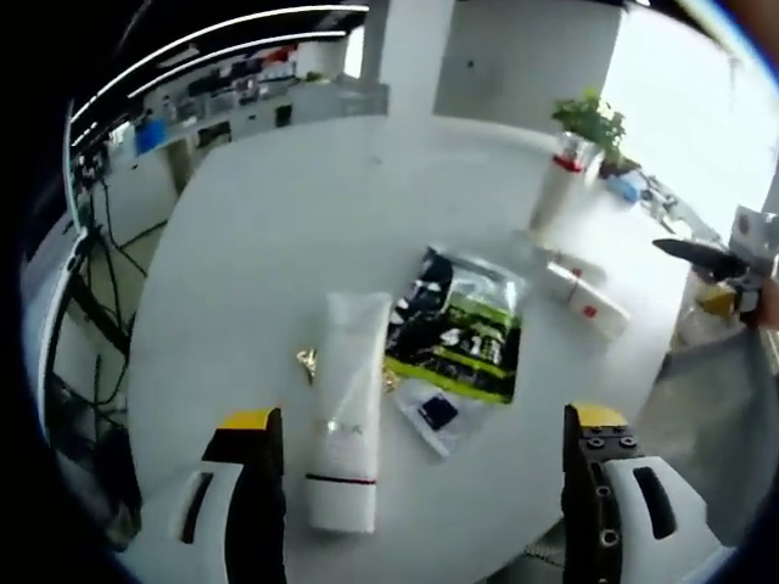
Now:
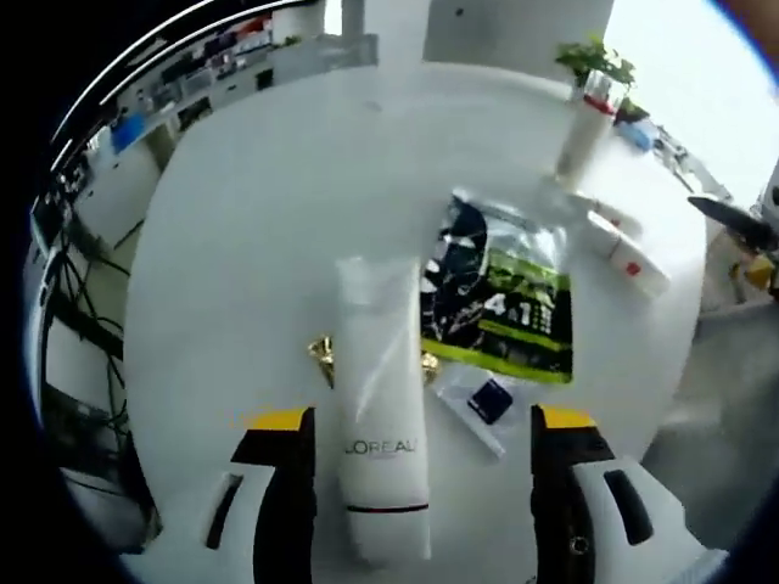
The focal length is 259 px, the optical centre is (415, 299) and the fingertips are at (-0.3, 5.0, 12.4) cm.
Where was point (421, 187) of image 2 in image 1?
[405, 238]
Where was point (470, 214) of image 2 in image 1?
[441, 264]
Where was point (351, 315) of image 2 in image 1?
[333, 337]
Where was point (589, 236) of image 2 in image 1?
[548, 283]
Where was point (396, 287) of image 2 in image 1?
[370, 318]
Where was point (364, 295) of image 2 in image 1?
[345, 322]
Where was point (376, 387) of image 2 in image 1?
[345, 392]
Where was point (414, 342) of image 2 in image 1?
[378, 360]
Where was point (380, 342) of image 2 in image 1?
[354, 359]
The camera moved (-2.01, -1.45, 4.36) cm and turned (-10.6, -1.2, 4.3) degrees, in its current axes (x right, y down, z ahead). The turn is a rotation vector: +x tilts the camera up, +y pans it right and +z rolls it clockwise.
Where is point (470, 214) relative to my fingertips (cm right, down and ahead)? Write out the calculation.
In image 1: (441, 264)
Lens distortion: too large to triangulate
Depth by eye ~ 21.6 cm
Right of the camera ~ 4.8 cm
Down from the camera ~ -7.5 cm
From the fingertips = (right, down, depth) - fingertips = (4.8, -7.5, 21.6) - (-0.3, 5.0, 12.4) = (5.1, -12.5, 9.2) cm
Would closing now pinch that exact spot? no
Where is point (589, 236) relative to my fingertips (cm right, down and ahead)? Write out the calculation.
In image 1: (548, 283)
Lens distortion: too large to triangulate
Depth by eye ~ 21.2 cm
Right of the camera ~ 17.5 cm
Down from the camera ~ -6.3 cm
From the fingertips = (right, down, depth) - fingertips = (17.5, -6.3, 21.2) - (-0.3, 5.0, 12.4) = (17.8, -11.3, 8.8) cm
Would closing now pinch that exact spot? no
